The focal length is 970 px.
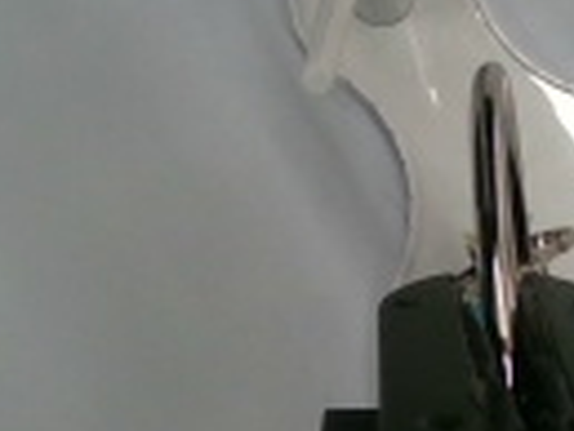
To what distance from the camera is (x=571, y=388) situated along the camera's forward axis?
0.271 feet

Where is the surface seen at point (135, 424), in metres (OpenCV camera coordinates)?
(-0.049, 0.070, 0.325)

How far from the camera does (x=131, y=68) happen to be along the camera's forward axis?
0.333 meters

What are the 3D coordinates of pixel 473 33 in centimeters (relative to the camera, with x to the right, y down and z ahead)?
(5.8, -5.6, 30.0)

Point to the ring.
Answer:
(491,171)

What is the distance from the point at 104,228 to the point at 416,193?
0.105 meters

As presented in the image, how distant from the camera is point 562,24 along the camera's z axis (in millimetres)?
306

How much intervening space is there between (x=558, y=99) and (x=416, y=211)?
0.057 m

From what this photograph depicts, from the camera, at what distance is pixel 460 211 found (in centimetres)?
29.5

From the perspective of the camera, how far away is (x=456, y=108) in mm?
298

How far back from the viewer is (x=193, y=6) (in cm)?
33.0

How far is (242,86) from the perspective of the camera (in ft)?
1.066

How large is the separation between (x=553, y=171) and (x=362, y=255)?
0.066 metres

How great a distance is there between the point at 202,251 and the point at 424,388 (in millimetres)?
239

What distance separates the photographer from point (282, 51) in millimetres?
323
